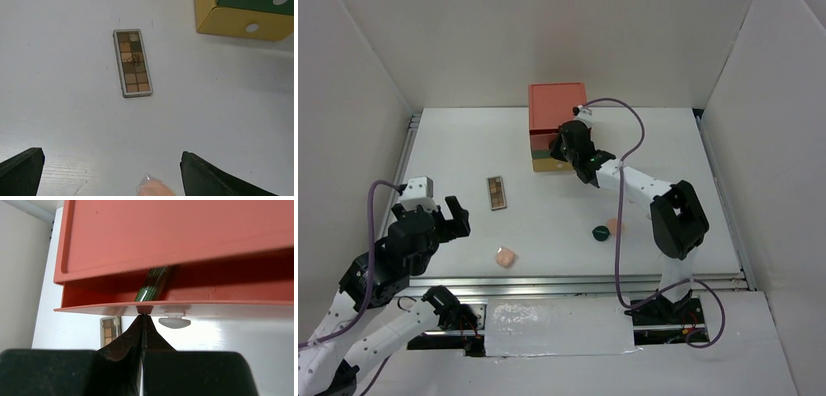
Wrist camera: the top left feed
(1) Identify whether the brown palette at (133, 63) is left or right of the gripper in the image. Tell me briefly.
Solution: Right.
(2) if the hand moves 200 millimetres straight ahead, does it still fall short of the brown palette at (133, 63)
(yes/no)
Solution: Yes
